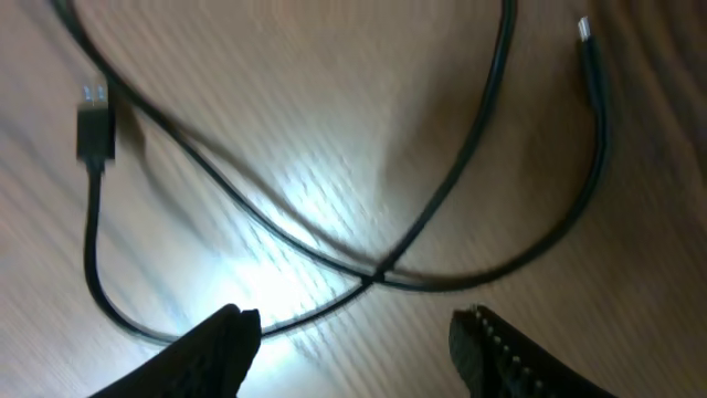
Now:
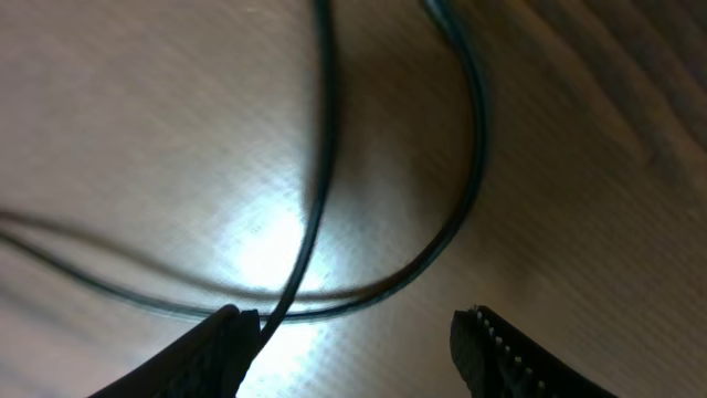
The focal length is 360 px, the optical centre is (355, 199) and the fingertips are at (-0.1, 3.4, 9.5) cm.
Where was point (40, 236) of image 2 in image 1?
[207, 153]
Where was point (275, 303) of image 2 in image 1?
[372, 267]
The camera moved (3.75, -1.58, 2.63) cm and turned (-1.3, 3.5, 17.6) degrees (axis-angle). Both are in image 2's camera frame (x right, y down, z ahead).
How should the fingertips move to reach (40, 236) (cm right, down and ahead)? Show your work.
Same point in image 1: (207, 153)
Lens distortion: small
Corrected for the turn = (207, 153) rotated by (1.3, -3.5, -17.6) degrees = (172, 195)
Parallax in x = 172 - 40 = 132 px
Pixels from centre = 172 - 355 = -183 px
Depth = (focal length · move right - pixels from centre · move ahead) / parallax = (360 · 3.75 - (-183) · 2.63) / 132 = (1350 - (-481.29)) / 132 = 1831.29 / 132 = 13.9 cm
Right of the camera ≈ -12.4 cm
Down from the camera ≈ 1.4 cm
From the fingertips = (right, down, depth) - fingertips = (-12.4, 1.4, 13.9) - (-0.1, 3.4, 9.5) = (-12.3, -2.0, 4.4) cm
Between the fingers? no
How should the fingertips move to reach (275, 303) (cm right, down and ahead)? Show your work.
Same point in image 1: (372, 267)
Lens distortion: small
Corrected for the turn = (372, 267) rotated by (1.3, -3.5, -17.6) degrees = (369, 254)
Parallax in x = 369 - 275 = 94 px
Pixels from centre = 369 - 355 = 14 px
Depth = (focal length · move right - pixels from centre · move ahead) / parallax = (360 · 3.75 - 14 · 2.63) / 94 = (1350 - 36.82) / 94 = 1313.18 / 94 = 14.0 cm
Right of the camera = (x - centre x) · depth / focal length = (275 - 355) · 14.0 / 360 = -3.1 cm
Down from the camera = (y - centre y) · depth / focal length = (303 - 199) · 14.0 / 360 = 4.0 cm
From the fingertips = (right, down, depth) - fingertips = (-3.1, 4.0, 14.0) - (-0.1, 3.4, 9.5) = (-3.0, 0.6, 4.5) cm
Between the fingers? no
